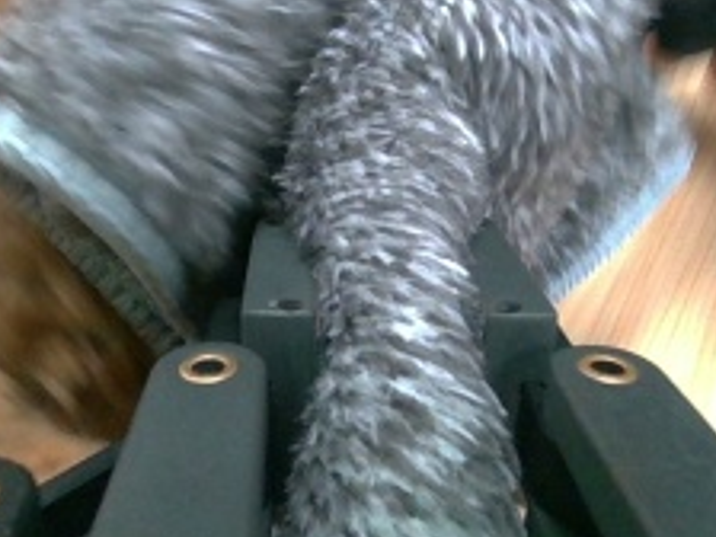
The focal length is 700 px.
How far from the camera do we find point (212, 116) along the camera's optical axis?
105 millimetres

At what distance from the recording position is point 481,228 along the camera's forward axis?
0.341 ft

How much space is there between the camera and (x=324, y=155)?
99mm

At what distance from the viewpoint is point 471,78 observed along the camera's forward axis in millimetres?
103

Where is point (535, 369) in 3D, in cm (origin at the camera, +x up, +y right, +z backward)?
(-1.2, 2.2, -8.7)

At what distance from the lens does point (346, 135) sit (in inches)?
3.88

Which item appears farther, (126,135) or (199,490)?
(126,135)

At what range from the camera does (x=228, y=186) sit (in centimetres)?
10.7

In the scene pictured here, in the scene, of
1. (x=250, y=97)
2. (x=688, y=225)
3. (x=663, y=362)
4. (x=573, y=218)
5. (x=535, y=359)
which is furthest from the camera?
(x=688, y=225)

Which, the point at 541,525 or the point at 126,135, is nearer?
the point at 541,525

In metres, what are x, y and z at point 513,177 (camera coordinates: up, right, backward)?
(0.015, 0.025, -0.114)

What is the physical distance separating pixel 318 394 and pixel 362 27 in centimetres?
5.7

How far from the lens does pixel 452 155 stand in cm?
9.9

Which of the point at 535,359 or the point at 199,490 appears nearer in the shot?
the point at 199,490

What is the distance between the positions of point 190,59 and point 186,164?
1.6 cm

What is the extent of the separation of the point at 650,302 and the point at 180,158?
0.147 metres

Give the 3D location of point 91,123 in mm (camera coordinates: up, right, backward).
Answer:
(21, -39, -99)

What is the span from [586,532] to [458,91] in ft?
0.206

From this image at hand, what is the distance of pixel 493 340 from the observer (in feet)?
0.280

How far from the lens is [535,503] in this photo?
0.078 m

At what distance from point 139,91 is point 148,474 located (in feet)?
0.203

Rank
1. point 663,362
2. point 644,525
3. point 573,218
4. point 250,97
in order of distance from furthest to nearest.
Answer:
1. point 663,362
2. point 573,218
3. point 250,97
4. point 644,525
